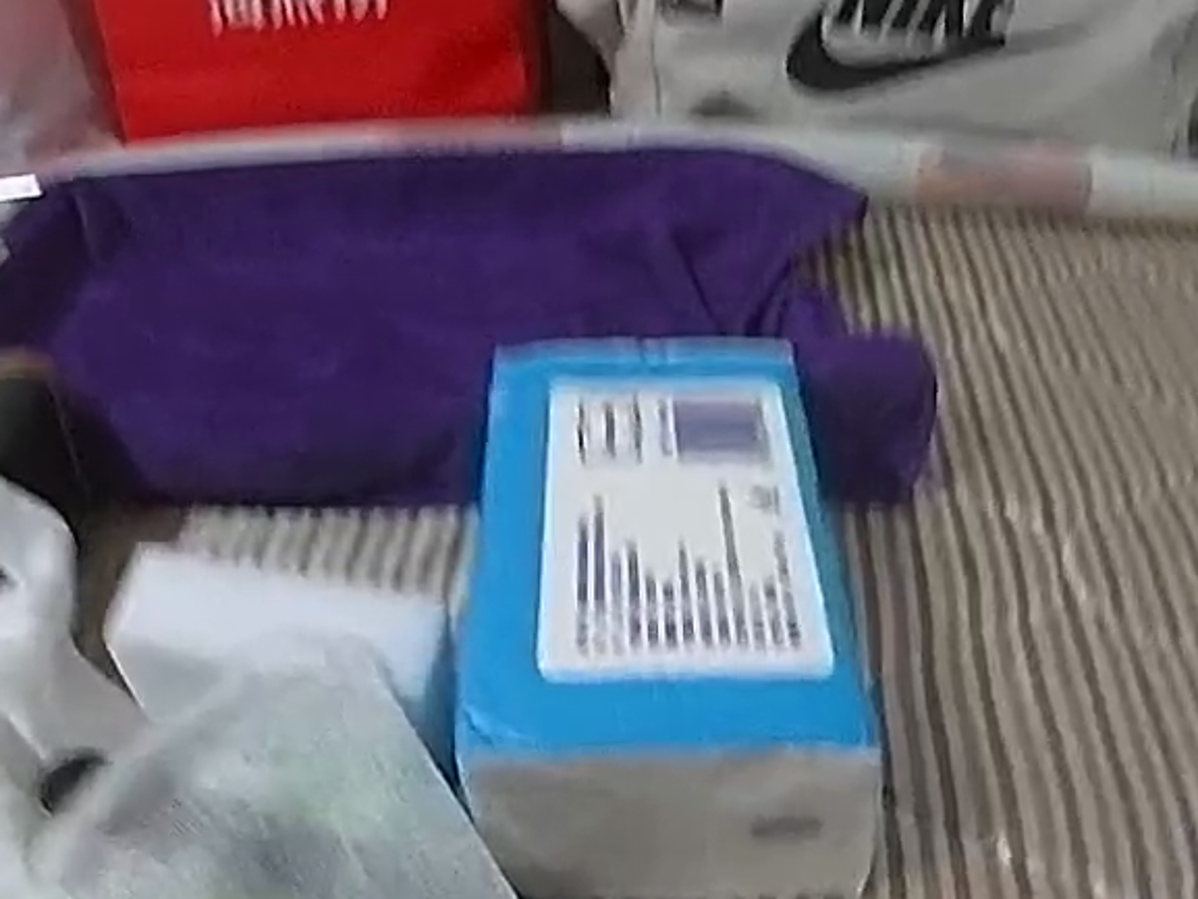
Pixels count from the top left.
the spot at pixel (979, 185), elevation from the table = 2 cm
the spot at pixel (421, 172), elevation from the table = 3 cm
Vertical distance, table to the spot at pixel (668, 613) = 6 cm
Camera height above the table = 26 cm
